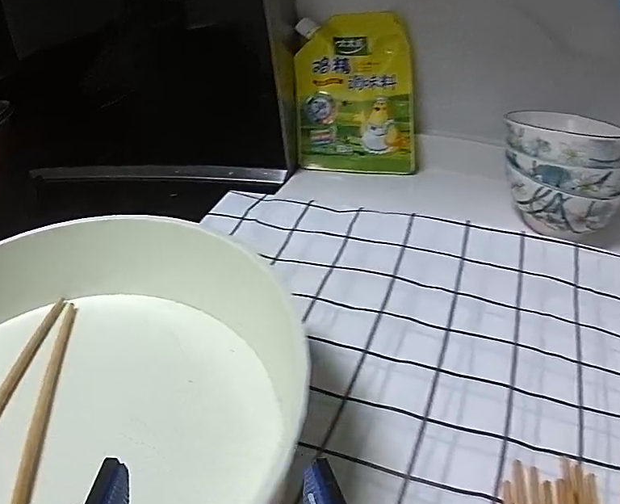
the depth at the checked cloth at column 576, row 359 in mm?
Approximately 292 mm.
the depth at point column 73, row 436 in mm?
Approximately 222 mm.
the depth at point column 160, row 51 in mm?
Approximately 500 mm.
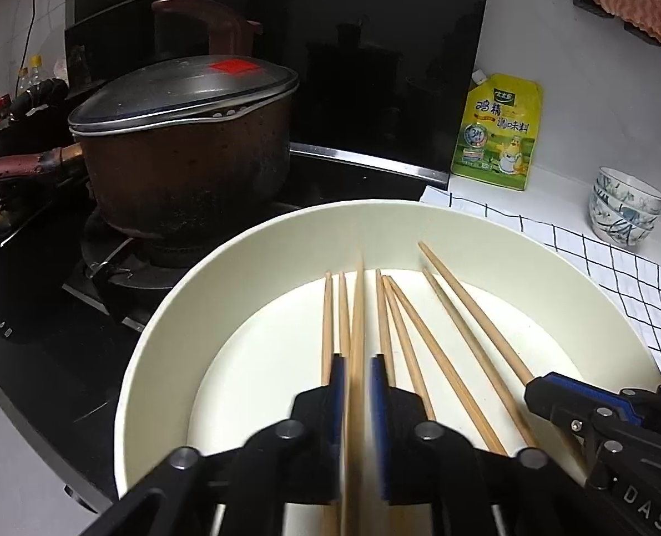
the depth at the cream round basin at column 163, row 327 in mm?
Approximately 150 mm.
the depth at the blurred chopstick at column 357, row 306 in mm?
Approximately 231 mm.
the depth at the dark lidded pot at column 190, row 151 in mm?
Approximately 190 mm.
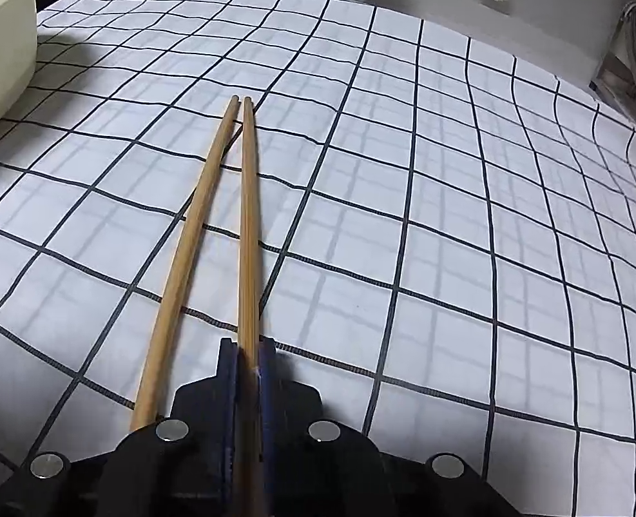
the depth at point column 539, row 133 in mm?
Approximately 278 mm.
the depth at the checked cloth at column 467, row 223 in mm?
Approximately 191 mm.
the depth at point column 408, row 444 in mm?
Approximately 119 mm.
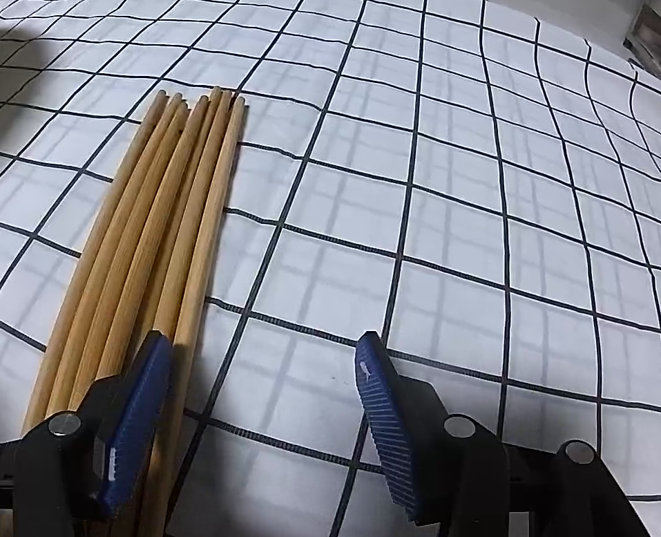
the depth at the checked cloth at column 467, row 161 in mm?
Approximately 200 mm.
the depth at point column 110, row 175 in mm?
Approximately 165 mm.
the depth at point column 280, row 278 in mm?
Approximately 151 mm.
